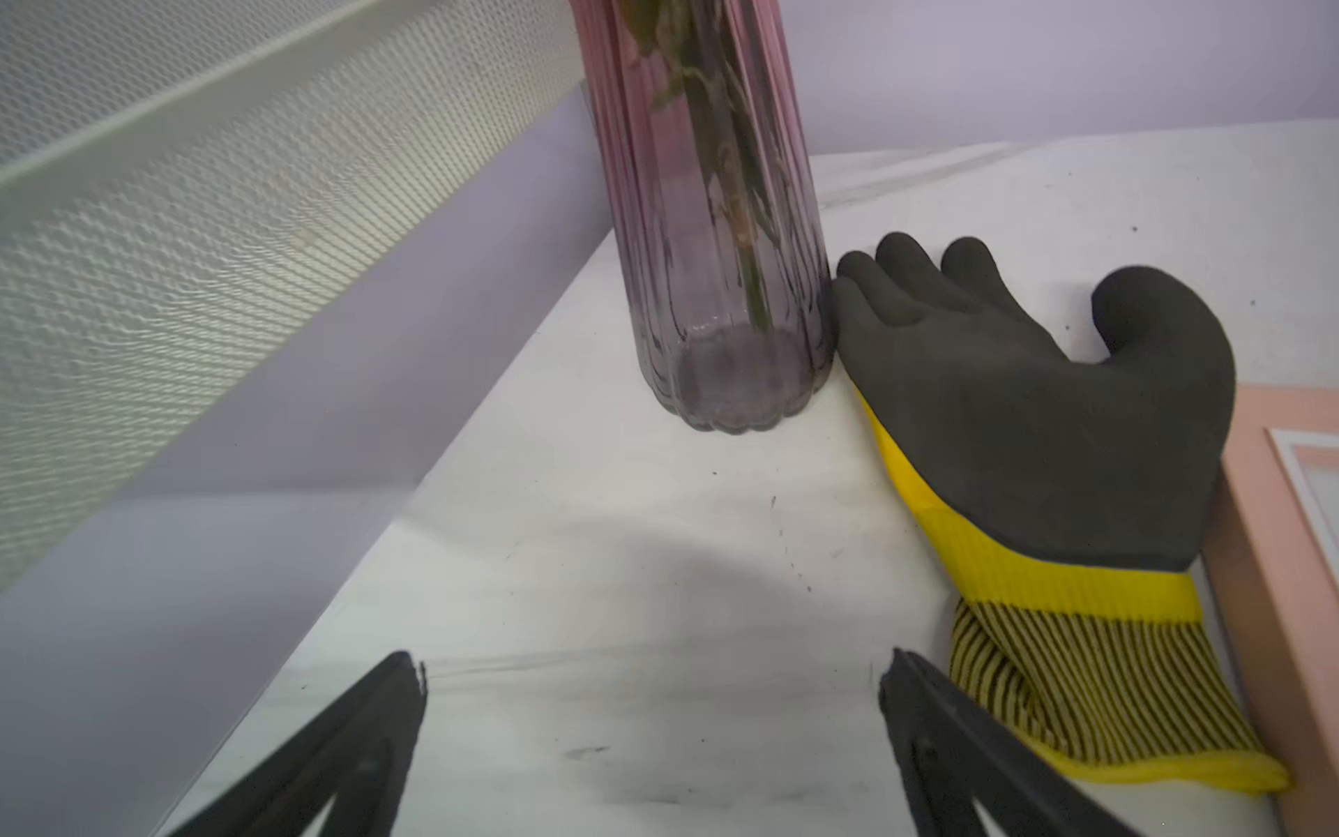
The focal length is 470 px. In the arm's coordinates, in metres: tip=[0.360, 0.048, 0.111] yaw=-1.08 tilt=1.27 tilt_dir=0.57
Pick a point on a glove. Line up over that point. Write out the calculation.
Glove: at (1015, 405)
Spot straight below the gripper: (733, 772)
Error right in the picture ≈ 0.129 m
Error up in the picture ≈ 0.101 m
Picture right, in the arm's axes = (cos(yaw), sin(yaw)) = (cos(-1.08), sin(-1.08)) = (0.471, -0.882)
Picture up, in the arm's axes = (-sin(yaw), cos(yaw)) = (0.882, 0.471)
Move = error right × picture right + error up × picture up = 0.129 × (0.471, -0.882) + 0.101 × (0.882, 0.471) = (0.150, -0.066) m
Goal = tip + move = (0.360, 0.048) + (0.150, -0.066) = (0.510, -0.018) m
Length of the move = √(0.150² + (-0.066)²) = 0.164 m
Lined up already (within 0.02 m)? 0.164 ≥ 0.02, so no
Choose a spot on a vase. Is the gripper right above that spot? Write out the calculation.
Vase: at (725, 290)
Spot straight below the gripper: (733, 772)
Error right in the picture ≈ 0.026 m
Error up in the picture ≈ 0.156 m
Picture right, in the arm's axes = (cos(yaw), sin(yaw)) = (cos(-1.08), sin(-1.08)) = (0.471, -0.882)
Picture up, in the arm's axes = (-sin(yaw), cos(yaw)) = (0.882, 0.471)
Move = error right × picture right + error up × picture up = 0.026 × (0.471, -0.882) + 0.156 × (0.882, 0.471) = (0.150, 0.051) m
Goal = tip + move = (0.360, 0.048) + (0.150, 0.051) = (0.510, 0.099) m
Length of the move = √(0.150² + 0.051²) = 0.158 m
Lined up (within 0.02 m)? 0.158 ≥ 0.02, so no
